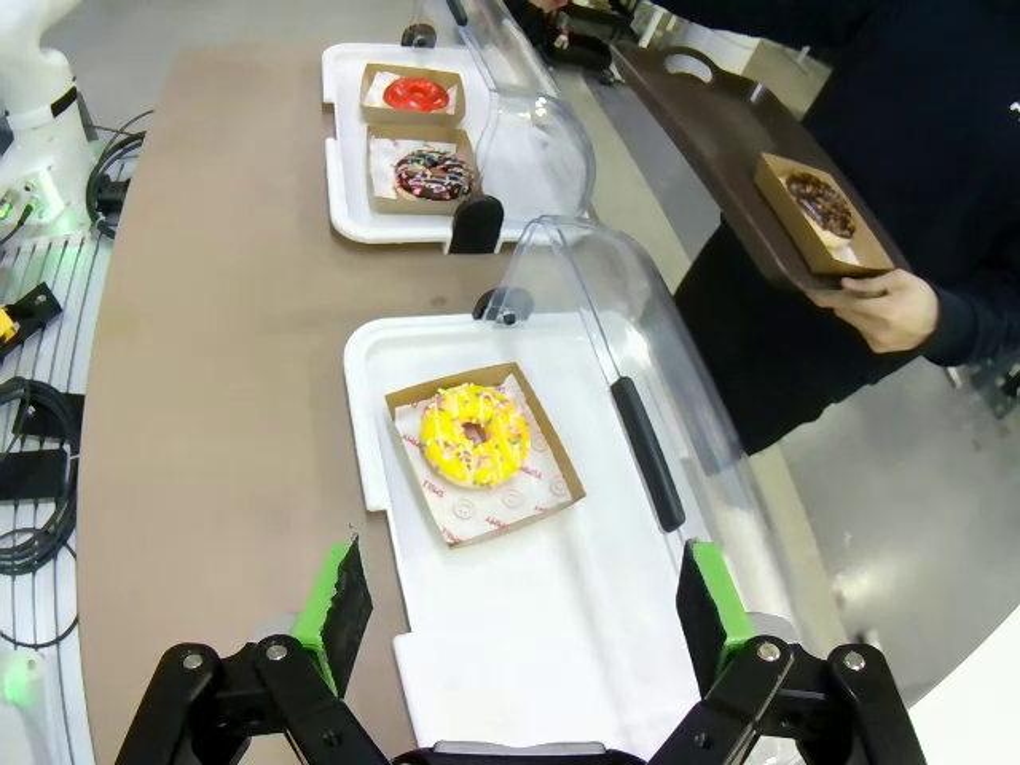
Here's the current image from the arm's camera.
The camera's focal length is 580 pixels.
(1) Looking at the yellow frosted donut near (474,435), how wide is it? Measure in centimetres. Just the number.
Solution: 9.1
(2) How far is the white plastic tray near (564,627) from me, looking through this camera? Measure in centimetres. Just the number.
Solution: 44.3
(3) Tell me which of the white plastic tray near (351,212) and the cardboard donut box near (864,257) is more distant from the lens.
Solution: white plastic tray
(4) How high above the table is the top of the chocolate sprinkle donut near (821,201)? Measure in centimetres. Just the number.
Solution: 25.2
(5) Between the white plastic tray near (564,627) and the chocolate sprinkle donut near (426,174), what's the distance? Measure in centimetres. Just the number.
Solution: 49.4
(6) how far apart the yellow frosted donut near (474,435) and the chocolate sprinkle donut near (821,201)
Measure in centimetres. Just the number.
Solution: 37.5
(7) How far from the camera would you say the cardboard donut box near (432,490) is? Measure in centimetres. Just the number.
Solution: 46.7
